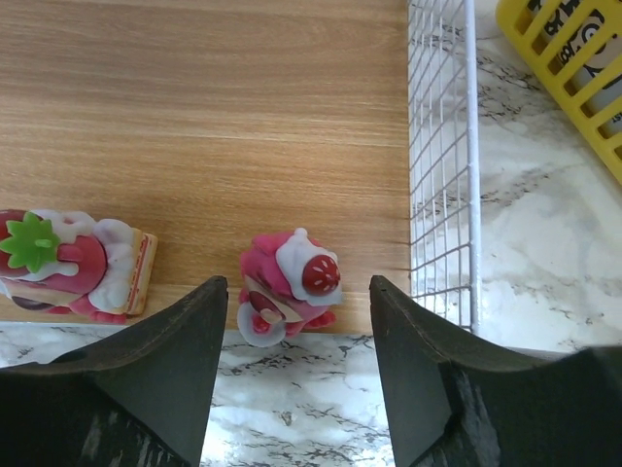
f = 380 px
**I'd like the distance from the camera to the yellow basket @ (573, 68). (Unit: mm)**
188 mm

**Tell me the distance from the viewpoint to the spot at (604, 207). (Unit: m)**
0.211 m

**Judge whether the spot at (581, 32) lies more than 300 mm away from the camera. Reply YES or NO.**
NO

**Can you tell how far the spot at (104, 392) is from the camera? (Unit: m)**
0.061 m

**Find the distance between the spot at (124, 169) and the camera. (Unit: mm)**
190 mm

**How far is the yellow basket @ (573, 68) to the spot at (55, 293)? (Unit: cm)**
25.2 cm

